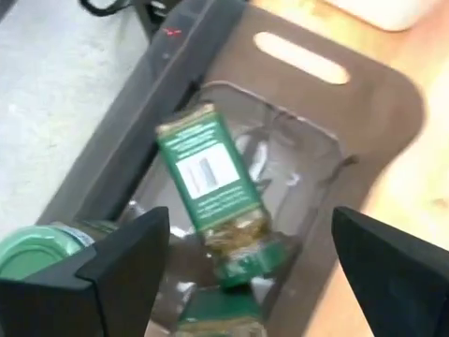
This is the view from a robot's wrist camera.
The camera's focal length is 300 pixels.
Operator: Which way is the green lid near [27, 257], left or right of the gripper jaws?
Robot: left
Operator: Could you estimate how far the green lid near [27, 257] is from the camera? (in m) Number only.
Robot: 0.106
